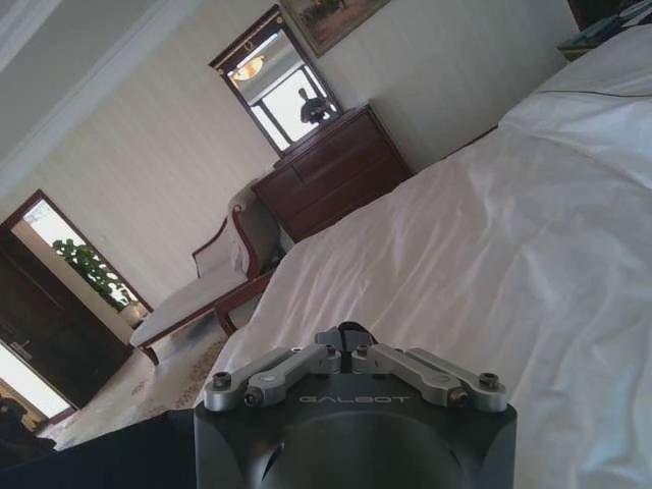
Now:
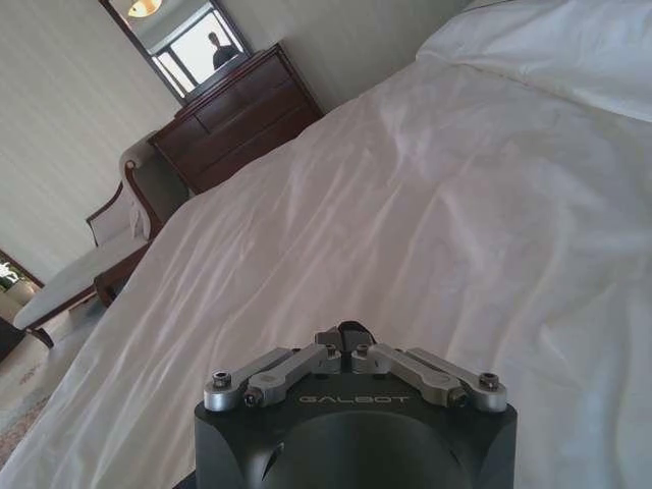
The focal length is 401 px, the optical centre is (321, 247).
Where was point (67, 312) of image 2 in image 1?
[170, 334]
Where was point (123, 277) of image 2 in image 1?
[238, 305]
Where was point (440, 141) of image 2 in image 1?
[522, 208]
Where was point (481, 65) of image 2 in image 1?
[558, 142]
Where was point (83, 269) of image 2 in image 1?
[188, 297]
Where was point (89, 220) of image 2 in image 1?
[194, 254]
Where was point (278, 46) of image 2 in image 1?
[368, 106]
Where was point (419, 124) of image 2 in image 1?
[504, 192]
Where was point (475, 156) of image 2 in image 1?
[550, 223]
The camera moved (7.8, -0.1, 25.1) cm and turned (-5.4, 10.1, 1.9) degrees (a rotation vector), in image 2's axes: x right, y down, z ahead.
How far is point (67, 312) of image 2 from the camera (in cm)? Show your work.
In image 1: (170, 334)
Lens distortion: small
Without the rotation = (170, 334) rotated by (5.4, -10.1, -1.9) degrees = (89, 307)
Parallax in x = 89 - 67 = 22 px
Pixels from centre = 89 - 321 = -232 px
Depth = (focal length * move right - pixels from centre * move ahead) / parallax = (401 * 7.8 - (-232) * 25.1) / 22 = (3127.8 - (-5823.2)) / 22 = 8951 / 22 = 406.9 cm
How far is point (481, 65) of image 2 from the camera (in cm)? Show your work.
In image 1: (558, 142)
Lens distortion: small
Without the rotation = (558, 142) rotated by (5.4, -10.1, -1.9) degrees = (472, 105)
Parallax in y = 105 - 65 = 40 px
Pixels from centre = 105 - 247 = -142 px
Depth = (focal length * move down - pixels from centre * move ahead) / parallax = (401 * (-0.1) - (-142) * 25.1) / 40 = (-40.1 - (-3564.2)) / 40 = 3524.1 / 40 = 88.1 cm
